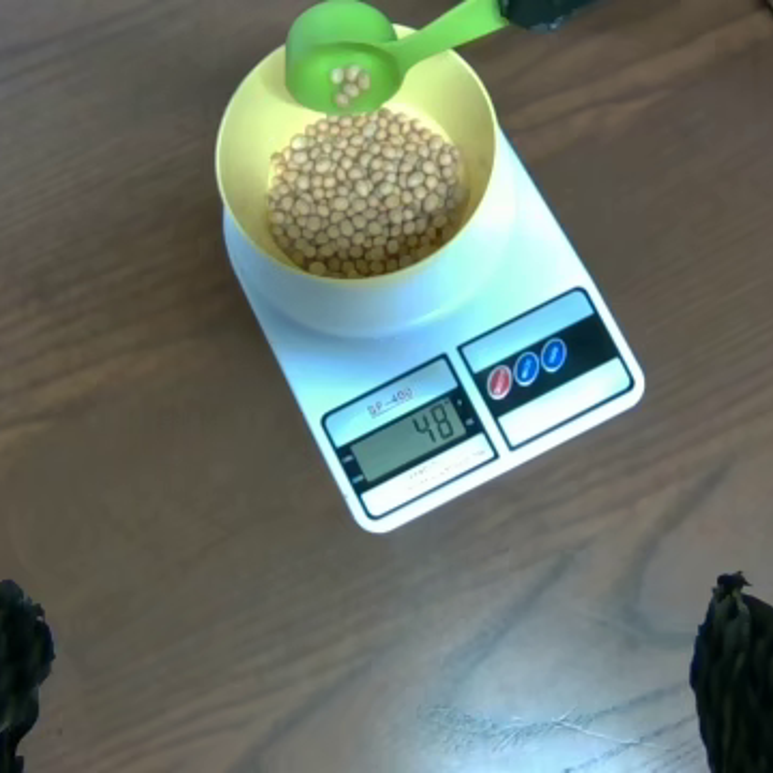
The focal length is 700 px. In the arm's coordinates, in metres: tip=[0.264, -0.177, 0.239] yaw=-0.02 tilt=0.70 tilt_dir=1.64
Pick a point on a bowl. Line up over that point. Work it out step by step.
Bowl: pixel (383, 303)
Where the gripper would land: (413, 578)
Error right in the image ≈ -0.011 m
Error up in the image ≈ 0.118 m
Image right, in the arm's axes = (cos(yaw), sin(yaw)) = (cos(-0.02), sin(-0.02)) = (1.000, -0.020)
Image up, in the arm's axes = (-sin(yaw), cos(yaw)) = (0.020, 1.000)
Move = error right × image right + error up × image up = -0.011 × (1.000, -0.020) + 0.118 × (0.020, 1.000) = (-0.009, 0.118) m
Target = tip + move = (0.264, -0.177) + (-0.009, 0.118) = (0.255, -0.059) m
Length of the move = √((-0.009)² + 0.118²) = 0.118 m
Lined up already (within 0.02 m)? 0.118 ≥ 0.02, so no
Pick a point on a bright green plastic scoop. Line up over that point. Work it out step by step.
Bright green plastic scoop: pixel (340, 39)
Where the gripper would land: (413, 578)
Error right in the image ≈ -0.022 m
Error up in the image ≈ 0.187 m
Image right, in the arm's axes = (cos(yaw), sin(yaw)) = (cos(-0.02), sin(-0.02)) = (1.000, -0.020)
Image up, in the arm's axes = (-sin(yaw), cos(yaw)) = (0.020, 1.000)
Move = error right × image right + error up × image up = -0.022 × (1.000, -0.020) + 0.187 × (0.020, 1.000) = (-0.018, 0.187) m
Target = tip + move = (0.264, -0.177) + (-0.018, 0.187) = (0.246, 0.010) m
Length of the move = √((-0.018)² + 0.187²) = 0.188 m
Lined up already (within 0.02 m)? 0.188 ≥ 0.02, so no
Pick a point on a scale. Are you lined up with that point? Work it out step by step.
Scale: pixel (436, 404)
Where the gripper would land: (413, 578)
Error right in the image ≈ 0.011 m
Error up in the image ≈ 0.079 m
Image right, in the arm's axes = (cos(yaw), sin(yaw)) = (cos(-0.02), sin(-0.02)) = (1.000, -0.020)
Image up, in the arm's axes = (-sin(yaw), cos(yaw)) = (0.020, 1.000)
Move = error right × image right + error up × image up = 0.011 × (1.000, -0.020) + 0.079 × (0.020, 1.000) = (0.013, 0.079) m
Target = tip + move = (0.264, -0.177) + (0.013, 0.079) = (0.277, -0.098) m
Length of the move = √(0.013² + 0.079²) = 0.080 m
Lined up (within 0.02 m)? 0.080 ≥ 0.02, so no
